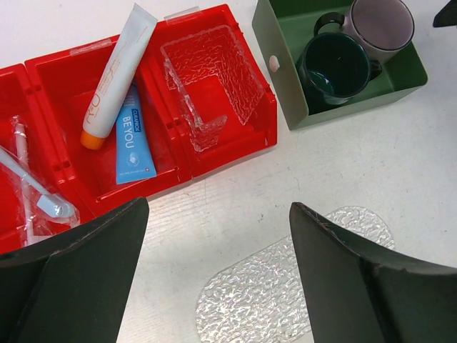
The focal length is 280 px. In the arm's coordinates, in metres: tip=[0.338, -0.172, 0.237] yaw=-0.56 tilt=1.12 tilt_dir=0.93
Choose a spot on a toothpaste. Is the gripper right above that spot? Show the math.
Toothpaste: pixel (126, 56)
Where the gripper would land: (198, 226)
Gap right in the picture ≈ -0.087 m
Gap up in the picture ≈ 0.172 m
Picture right, in the arm's axes = (cos(yaw), sin(yaw)) = (cos(-0.56), sin(-0.56)) = (0.847, -0.531)
Picture up, in the arm's axes = (-sin(yaw), cos(yaw)) = (0.531, 0.847)
Move = gap right × picture right + gap up × picture up = -0.087 × (0.847, -0.531) + 0.172 × (0.531, 0.847) = (0.018, 0.192) m
Goal = tip + move = (0.338, -0.172) + (0.018, 0.192) = (0.356, 0.020) m
Distance to move = √(0.018² + 0.192²) = 0.193 m
Lined up (within 0.02 m)? 0.193 ≥ 0.02, so no
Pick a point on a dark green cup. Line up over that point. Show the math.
Dark green cup: pixel (335, 68)
Where the gripper would land: (198, 226)
Gap right in the picture ≈ 0.180 m
Gap up in the picture ≈ 0.216 m
Picture right, in the arm's axes = (cos(yaw), sin(yaw)) = (cos(-0.56), sin(-0.56)) = (0.847, -0.531)
Picture up, in the arm's axes = (-sin(yaw), cos(yaw)) = (0.531, 0.847)
Move = gap right × picture right + gap up × picture up = 0.180 × (0.847, -0.531) + 0.216 × (0.531, 0.847) = (0.267, 0.087) m
Goal = tip + move = (0.338, -0.172) + (0.267, 0.087) = (0.605, -0.085) m
Distance to move = √(0.267² + 0.087²) = 0.281 m
Lined up to begin with (within 0.02 m)? 0.281 ≥ 0.02, so no
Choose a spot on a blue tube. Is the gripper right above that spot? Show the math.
Blue tube: pixel (133, 162)
Where the gripper would land: (198, 226)
Gap right in the picture ≈ -0.079 m
Gap up in the picture ≈ 0.069 m
Picture right, in the arm's axes = (cos(yaw), sin(yaw)) = (cos(-0.56), sin(-0.56)) = (0.847, -0.531)
Picture up, in the arm's axes = (-sin(yaw), cos(yaw)) = (0.531, 0.847)
Move = gap right × picture right + gap up × picture up = -0.079 × (0.847, -0.531) + 0.069 × (0.531, 0.847) = (-0.030, 0.100) m
Goal = tip + move = (0.338, -0.172) + (-0.030, 0.100) = (0.308, -0.072) m
Distance to move = √((-0.030)² + 0.100²) = 0.104 m
Lined up (within 0.02 m)? 0.104 ≥ 0.02, so no
